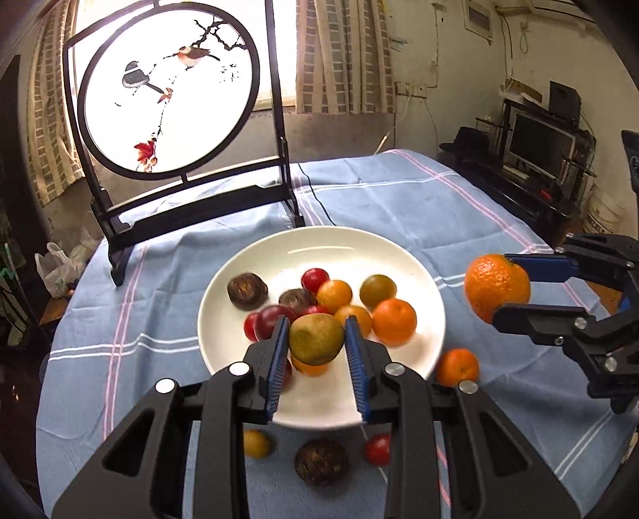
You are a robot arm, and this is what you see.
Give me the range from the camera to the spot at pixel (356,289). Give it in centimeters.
28.7cm.

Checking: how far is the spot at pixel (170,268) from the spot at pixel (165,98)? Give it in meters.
0.263m.

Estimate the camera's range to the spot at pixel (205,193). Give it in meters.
0.518m.

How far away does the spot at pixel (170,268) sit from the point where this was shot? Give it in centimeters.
32.8cm.

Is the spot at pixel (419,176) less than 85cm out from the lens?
Yes.

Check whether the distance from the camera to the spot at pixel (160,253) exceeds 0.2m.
Yes.

